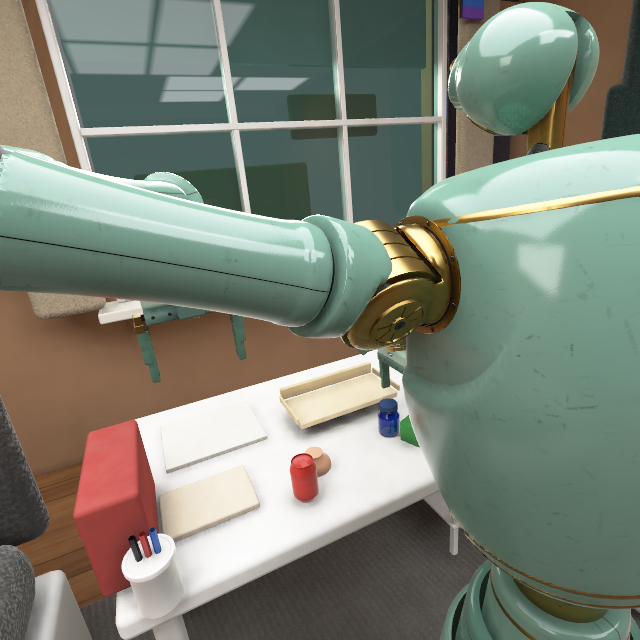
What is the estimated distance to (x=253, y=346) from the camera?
2.388 metres

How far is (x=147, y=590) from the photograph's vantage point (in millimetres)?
563

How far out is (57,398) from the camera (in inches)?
79.07

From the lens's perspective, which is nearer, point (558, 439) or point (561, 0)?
point (558, 439)

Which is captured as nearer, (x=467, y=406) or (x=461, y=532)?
(x=467, y=406)

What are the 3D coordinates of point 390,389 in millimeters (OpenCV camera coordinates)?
(189, 186, 1053)

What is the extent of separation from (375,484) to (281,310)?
620 millimetres

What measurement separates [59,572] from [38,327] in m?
1.227

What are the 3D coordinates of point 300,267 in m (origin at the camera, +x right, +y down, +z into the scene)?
(-0.014, -0.038, 0.288)

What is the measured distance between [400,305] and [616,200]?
0.562 ft

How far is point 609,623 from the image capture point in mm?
507

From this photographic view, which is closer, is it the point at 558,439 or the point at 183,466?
the point at 558,439

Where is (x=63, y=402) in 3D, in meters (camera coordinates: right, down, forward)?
(-1.320, 0.425, 2.025)

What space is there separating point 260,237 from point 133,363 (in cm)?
210.0

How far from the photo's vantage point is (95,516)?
0.576m

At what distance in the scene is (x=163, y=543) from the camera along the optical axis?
602 mm

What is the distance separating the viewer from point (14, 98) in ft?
4.825

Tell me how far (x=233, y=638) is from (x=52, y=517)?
3.622ft

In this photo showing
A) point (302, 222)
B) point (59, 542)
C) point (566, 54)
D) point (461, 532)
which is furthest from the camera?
point (59, 542)

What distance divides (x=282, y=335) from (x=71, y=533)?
54.86 inches

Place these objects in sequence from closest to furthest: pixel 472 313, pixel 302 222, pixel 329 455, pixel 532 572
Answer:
pixel 302 222 → pixel 472 313 → pixel 532 572 → pixel 329 455

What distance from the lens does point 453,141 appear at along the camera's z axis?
8.244 feet

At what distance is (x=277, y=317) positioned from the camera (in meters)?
0.307
